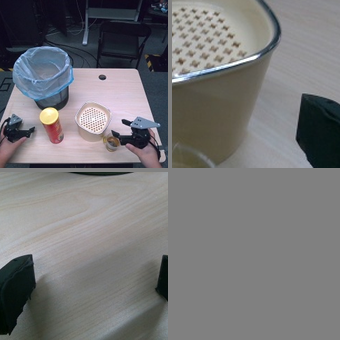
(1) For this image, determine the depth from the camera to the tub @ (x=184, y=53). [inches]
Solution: About 7.1 inches.
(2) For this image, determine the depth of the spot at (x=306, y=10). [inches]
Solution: About 17.7 inches.
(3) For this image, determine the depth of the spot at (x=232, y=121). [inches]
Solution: About 7.6 inches.
